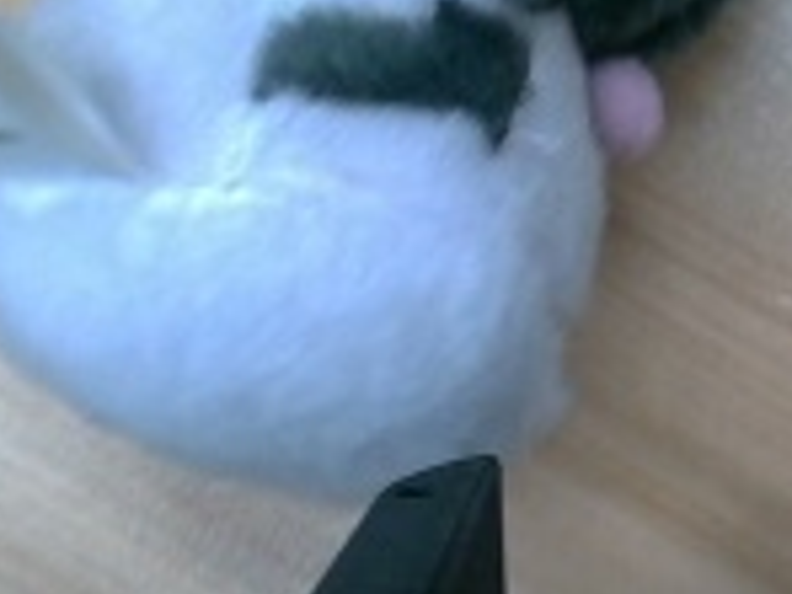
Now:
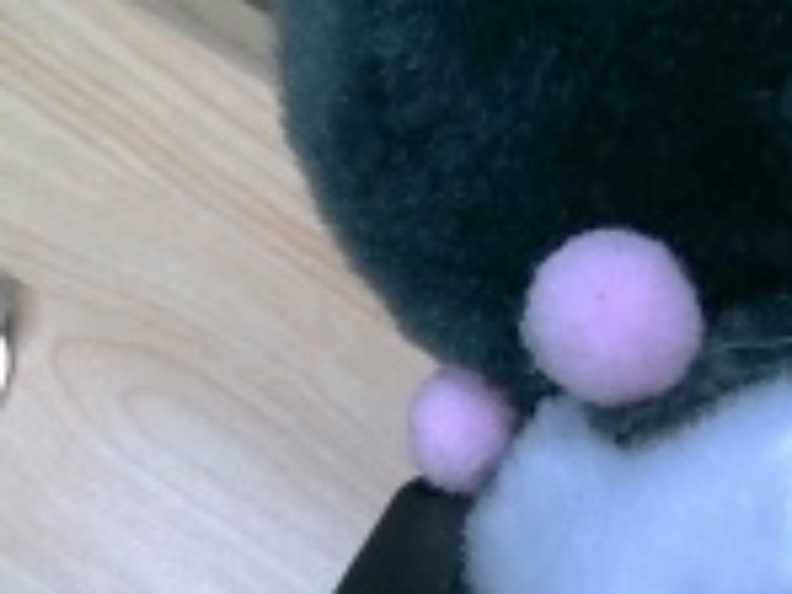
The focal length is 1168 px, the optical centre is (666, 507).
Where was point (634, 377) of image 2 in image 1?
out of view
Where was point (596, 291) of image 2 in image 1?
out of view
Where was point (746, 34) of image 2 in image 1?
out of view
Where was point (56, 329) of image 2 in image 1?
out of view
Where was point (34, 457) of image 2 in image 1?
out of view
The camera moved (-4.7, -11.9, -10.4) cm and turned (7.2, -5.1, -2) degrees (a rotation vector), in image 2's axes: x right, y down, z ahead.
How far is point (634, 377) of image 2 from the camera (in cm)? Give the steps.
Same point in image 1: out of view, so can't triangulate
Depth by eye ≈ 7.5 cm
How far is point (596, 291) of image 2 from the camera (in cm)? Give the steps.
Same point in image 1: out of view, so can't triangulate
Depth by eye ≈ 7.3 cm
